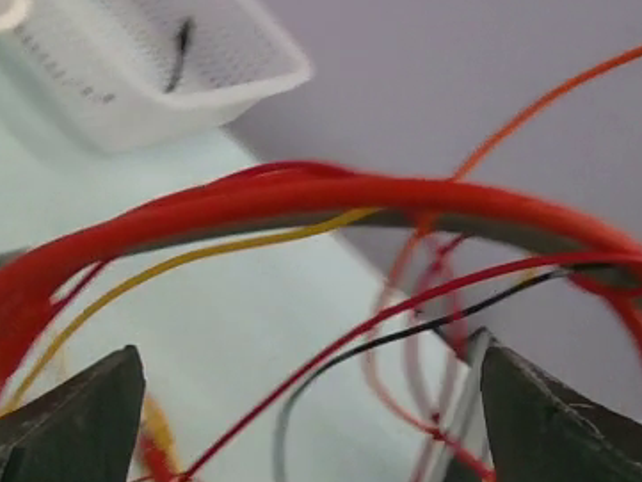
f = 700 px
Checking pixel (187, 118) against pixel (321, 100), the one with less depth is pixel (187, 118).
Looking through the camera, pixel (248, 353) is about 561 mm away.
Relative to the camera, pixel (546, 105) sits at a depth of 697 mm.
Measured from the camera, pixel (594, 24) is 654 mm away.
Looking through the camera, pixel (381, 308) is about 721 mm away.
Between pixel (452, 164) and pixel (546, 105), the distance is 113 mm.
The distance between the lens and pixel (452, 164) is 756 mm.
